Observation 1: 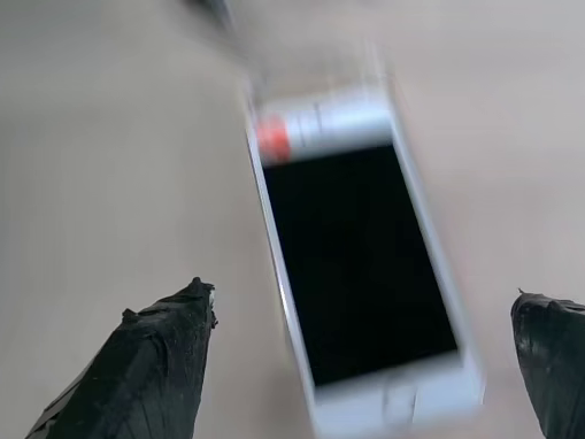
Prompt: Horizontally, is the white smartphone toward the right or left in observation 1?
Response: right

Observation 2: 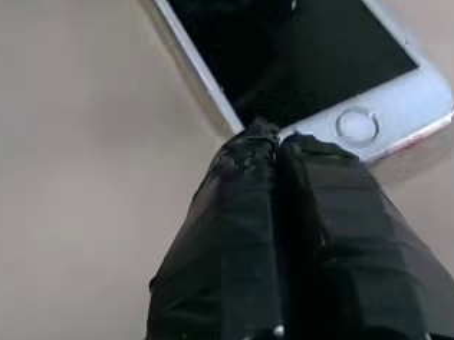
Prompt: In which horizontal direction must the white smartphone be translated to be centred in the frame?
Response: left

